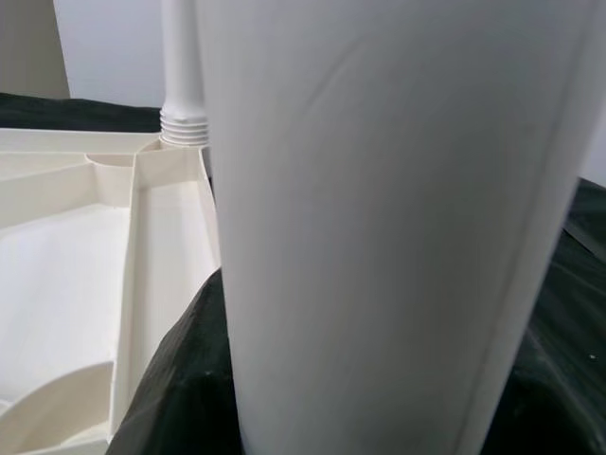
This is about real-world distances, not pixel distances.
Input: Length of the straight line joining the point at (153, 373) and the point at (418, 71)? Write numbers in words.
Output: Two inches
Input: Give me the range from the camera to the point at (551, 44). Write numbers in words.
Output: Two inches
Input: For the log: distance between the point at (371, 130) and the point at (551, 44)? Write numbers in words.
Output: One inch
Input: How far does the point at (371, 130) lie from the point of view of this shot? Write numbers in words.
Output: Two inches
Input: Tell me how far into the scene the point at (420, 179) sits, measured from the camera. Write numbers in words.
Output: Two inches
